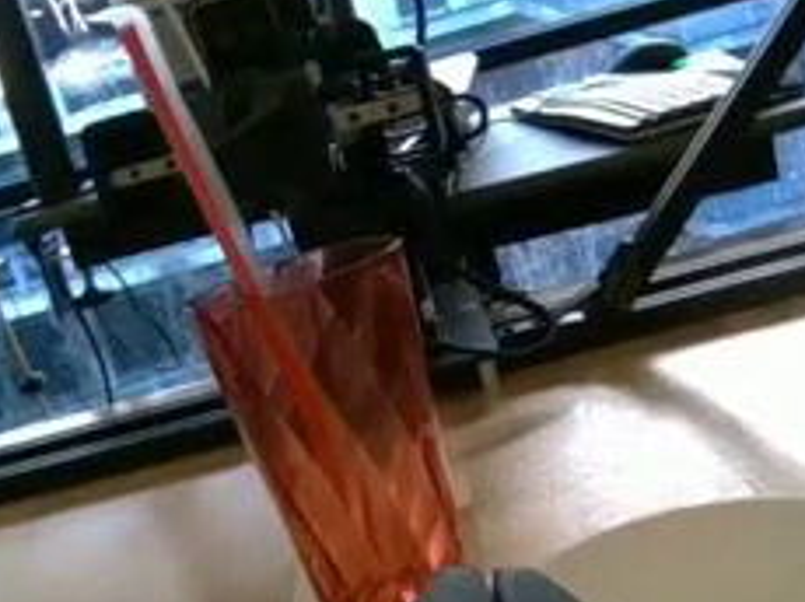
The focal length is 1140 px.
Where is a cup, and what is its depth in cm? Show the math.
Location: (337, 446)
Opposite edges: (260, 474), (436, 416)
Size in the image = √((436 − 260)² + (474 − 416)²) = 185 px
True size ≈ 7.4 cm
Distance from the camera = focal length × true size / size in the image = 1140 × 7.4 / 185 = 45.6 cm
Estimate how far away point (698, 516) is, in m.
0.400
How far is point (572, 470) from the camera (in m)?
0.592
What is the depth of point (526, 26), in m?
3.137
